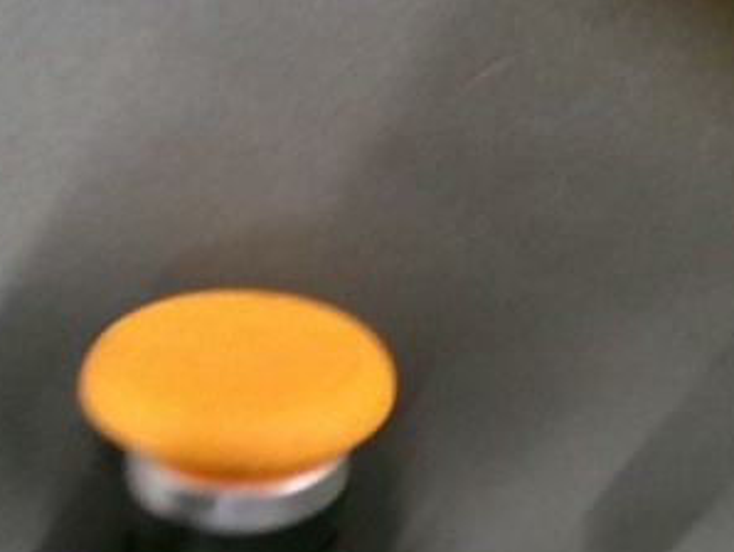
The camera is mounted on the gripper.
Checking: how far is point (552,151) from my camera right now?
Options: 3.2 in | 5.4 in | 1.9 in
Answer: 5.4 in
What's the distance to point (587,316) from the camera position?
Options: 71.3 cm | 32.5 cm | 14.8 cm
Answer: 14.8 cm
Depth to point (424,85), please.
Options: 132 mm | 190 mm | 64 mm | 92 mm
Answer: 132 mm
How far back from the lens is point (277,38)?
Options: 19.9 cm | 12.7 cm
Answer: 12.7 cm
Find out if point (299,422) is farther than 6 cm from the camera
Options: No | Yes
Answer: Yes
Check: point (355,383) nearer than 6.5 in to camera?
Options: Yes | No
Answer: Yes
